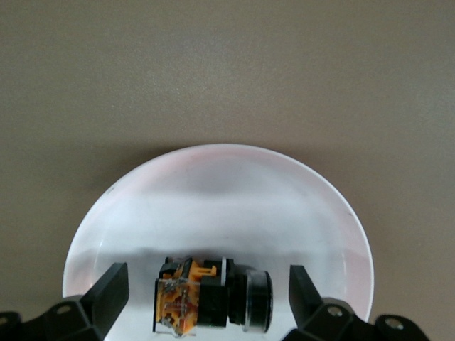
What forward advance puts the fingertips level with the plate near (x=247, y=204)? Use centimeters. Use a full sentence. Along where the gripper points, the separation between its tips and the plate near (x=247, y=204) is 1.2 cm.
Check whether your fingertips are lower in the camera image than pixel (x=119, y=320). No.
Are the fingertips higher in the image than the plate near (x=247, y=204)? No.
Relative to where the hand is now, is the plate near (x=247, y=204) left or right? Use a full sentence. From the hand's current position, the plate near (x=247, y=204) is to the right.
